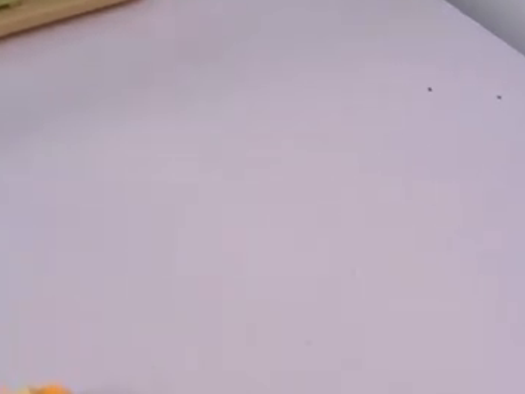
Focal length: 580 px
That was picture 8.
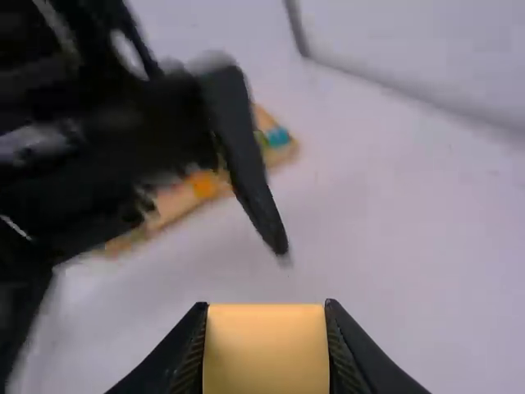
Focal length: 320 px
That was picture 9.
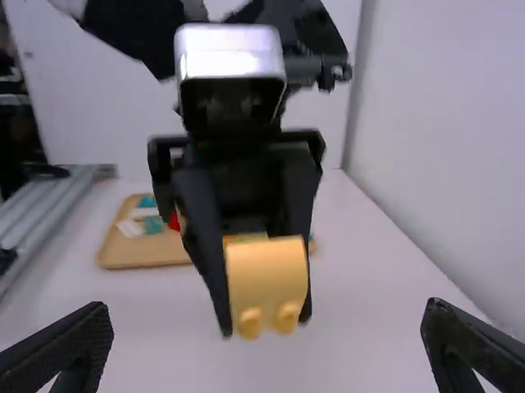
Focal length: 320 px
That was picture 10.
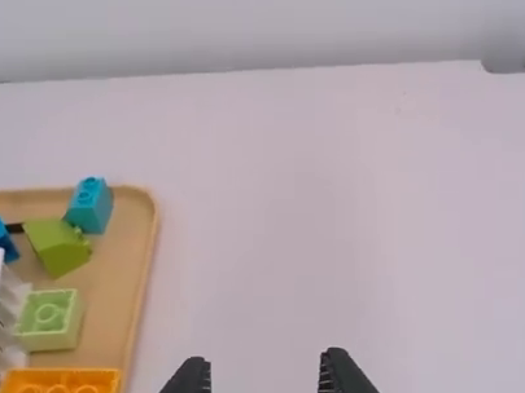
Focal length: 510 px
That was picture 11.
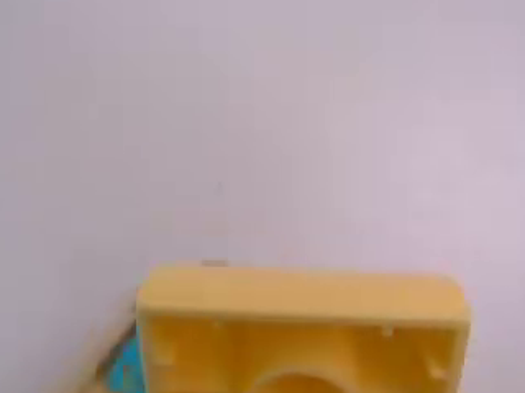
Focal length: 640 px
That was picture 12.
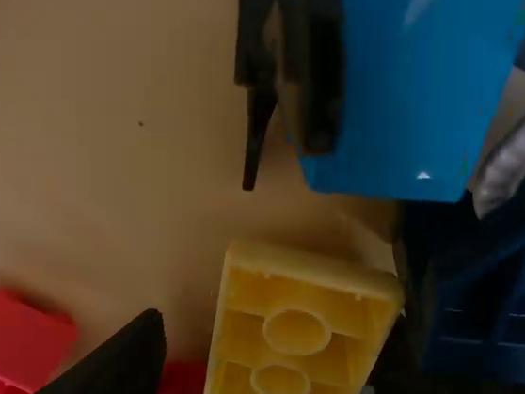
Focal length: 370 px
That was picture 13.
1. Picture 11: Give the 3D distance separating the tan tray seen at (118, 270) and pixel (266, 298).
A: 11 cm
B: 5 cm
A
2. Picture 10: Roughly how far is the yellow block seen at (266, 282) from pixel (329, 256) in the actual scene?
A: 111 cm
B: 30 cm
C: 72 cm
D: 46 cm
D
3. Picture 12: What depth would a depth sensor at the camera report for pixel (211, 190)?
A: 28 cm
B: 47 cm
A
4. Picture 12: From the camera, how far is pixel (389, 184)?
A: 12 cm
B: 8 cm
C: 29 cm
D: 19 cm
C
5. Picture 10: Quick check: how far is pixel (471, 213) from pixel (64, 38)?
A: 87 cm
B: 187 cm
A
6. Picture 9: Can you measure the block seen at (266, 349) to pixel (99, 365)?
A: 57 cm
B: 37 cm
B
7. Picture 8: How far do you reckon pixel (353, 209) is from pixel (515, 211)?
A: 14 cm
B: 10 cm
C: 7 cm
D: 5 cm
B
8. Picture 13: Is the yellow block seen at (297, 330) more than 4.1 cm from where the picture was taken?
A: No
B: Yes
B
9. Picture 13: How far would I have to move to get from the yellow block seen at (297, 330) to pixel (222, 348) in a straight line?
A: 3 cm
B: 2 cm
B
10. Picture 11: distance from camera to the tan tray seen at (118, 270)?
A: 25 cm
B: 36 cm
B
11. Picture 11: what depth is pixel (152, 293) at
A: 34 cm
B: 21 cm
A
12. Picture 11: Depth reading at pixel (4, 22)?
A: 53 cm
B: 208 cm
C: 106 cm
A
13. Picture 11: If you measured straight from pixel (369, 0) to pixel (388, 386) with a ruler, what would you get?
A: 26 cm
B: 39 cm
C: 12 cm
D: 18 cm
B
